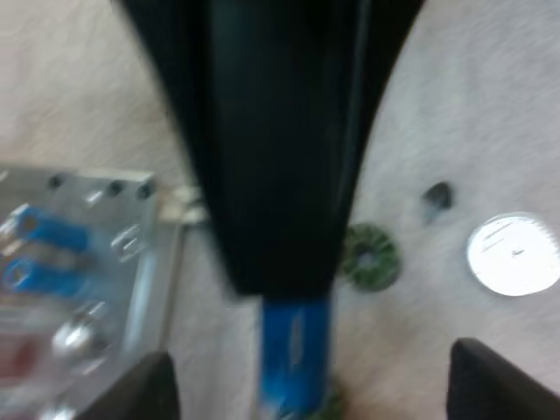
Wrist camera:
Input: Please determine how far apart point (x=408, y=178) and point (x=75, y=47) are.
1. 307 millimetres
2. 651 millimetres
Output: 1
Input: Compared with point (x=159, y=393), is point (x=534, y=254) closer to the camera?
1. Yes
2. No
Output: 2
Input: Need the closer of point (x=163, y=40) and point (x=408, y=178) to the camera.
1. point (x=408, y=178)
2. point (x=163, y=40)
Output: 2
